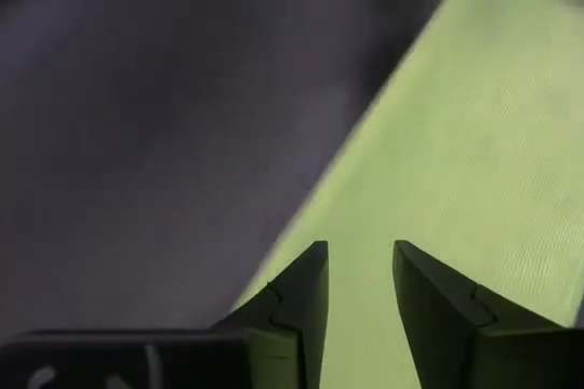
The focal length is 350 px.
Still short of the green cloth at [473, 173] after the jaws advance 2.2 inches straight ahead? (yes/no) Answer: Yes.
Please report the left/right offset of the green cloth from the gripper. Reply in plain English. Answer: The off-center distance of the green cloth from the gripper centerline is 3.0 inches to the right.
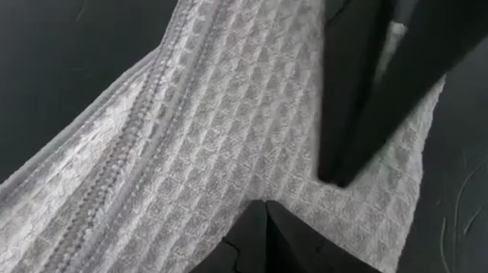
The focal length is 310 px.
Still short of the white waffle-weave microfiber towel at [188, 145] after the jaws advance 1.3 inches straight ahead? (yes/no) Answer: No.
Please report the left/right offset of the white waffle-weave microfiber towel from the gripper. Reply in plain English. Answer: The off-center distance of the white waffle-weave microfiber towel from the gripper centerline is 1.1 inches to the left.
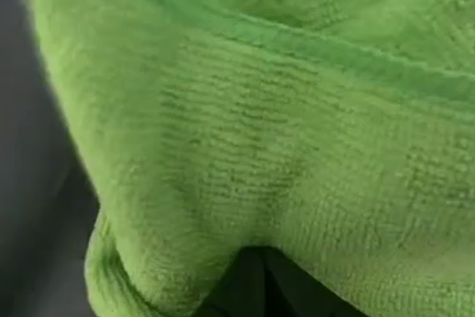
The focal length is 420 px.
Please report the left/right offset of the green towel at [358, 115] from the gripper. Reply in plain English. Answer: The off-center distance of the green towel from the gripper centerline is 0.7 inches to the right.
